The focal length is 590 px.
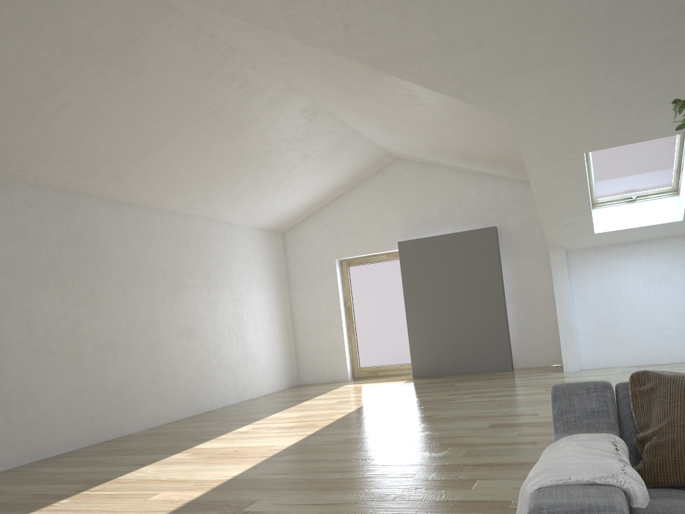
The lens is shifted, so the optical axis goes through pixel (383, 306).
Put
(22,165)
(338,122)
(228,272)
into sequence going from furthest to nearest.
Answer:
1. (228,272)
2. (338,122)
3. (22,165)

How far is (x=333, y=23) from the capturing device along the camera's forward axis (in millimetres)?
4711

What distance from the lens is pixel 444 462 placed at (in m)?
3.92

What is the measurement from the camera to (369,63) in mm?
5100

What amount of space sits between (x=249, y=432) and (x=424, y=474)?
9.43 feet

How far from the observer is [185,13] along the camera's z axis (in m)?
4.89

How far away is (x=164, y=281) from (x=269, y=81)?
3.00 metres

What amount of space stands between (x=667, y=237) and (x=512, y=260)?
2327 millimetres

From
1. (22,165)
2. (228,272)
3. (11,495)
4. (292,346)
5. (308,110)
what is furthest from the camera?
(292,346)

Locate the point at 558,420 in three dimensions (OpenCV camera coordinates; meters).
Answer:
(0.58, 0.38, 1.98)

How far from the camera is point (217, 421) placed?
280 inches

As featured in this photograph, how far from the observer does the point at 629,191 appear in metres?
7.53

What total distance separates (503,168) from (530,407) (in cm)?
415

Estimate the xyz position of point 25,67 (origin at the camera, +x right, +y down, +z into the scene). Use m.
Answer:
(-2.82, -1.88, 4.67)

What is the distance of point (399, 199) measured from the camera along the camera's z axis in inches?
395

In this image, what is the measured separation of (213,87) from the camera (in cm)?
599

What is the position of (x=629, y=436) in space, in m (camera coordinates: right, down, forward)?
(0.79, 0.42, 1.91)

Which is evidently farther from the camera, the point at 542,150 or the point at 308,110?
the point at 308,110

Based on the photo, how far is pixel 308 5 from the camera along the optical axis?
180 inches

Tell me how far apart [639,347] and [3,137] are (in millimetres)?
7618

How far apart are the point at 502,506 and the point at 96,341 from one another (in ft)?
17.4

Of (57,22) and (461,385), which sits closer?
(57,22)

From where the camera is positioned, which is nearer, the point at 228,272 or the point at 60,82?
the point at 60,82
